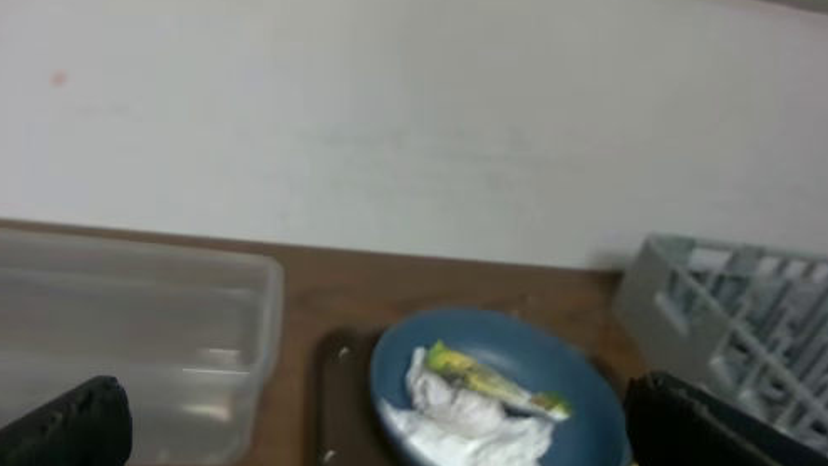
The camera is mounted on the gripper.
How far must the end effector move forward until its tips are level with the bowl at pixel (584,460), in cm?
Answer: 21.7 centimeters
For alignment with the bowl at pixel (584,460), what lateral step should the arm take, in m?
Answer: right: 0.160 meters
